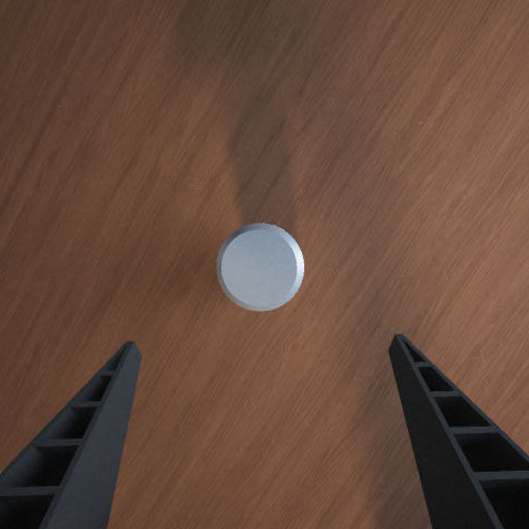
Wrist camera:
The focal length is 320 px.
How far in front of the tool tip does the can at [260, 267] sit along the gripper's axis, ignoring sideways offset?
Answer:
73 millimetres
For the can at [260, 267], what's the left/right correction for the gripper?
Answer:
Left: 2 millimetres
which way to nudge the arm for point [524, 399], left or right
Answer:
Right
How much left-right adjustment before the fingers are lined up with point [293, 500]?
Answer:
Right: 27 millimetres
